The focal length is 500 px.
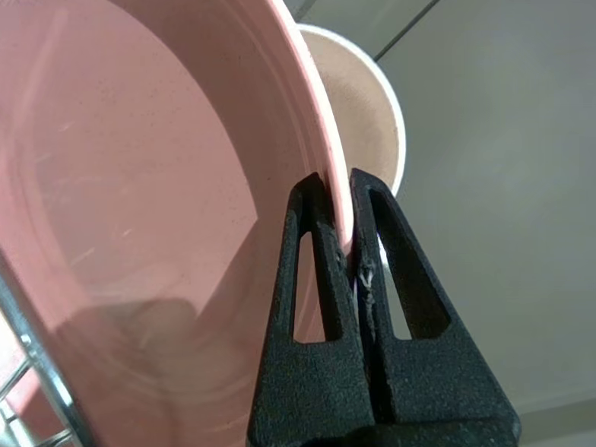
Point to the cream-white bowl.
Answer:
(368, 109)

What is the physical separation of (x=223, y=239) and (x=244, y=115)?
0.139 ft

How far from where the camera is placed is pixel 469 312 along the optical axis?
0.36 metres

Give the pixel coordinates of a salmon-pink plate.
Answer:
(90, 162)

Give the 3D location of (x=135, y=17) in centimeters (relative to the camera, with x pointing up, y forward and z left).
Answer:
(6.5, 15.7, 5.2)

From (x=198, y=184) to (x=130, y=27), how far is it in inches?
2.15

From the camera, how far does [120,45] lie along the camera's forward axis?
164 millimetres

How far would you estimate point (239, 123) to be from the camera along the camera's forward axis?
0.15 metres

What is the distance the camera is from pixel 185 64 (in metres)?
0.16

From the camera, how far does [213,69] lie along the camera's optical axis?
0.15 metres

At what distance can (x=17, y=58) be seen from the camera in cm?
17.6

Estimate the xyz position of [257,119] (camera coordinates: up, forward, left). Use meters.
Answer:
(0.031, 0.147, 0.012)

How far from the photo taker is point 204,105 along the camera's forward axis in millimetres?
158

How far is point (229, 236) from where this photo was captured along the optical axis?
16.5cm

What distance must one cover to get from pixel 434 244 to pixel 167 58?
251mm
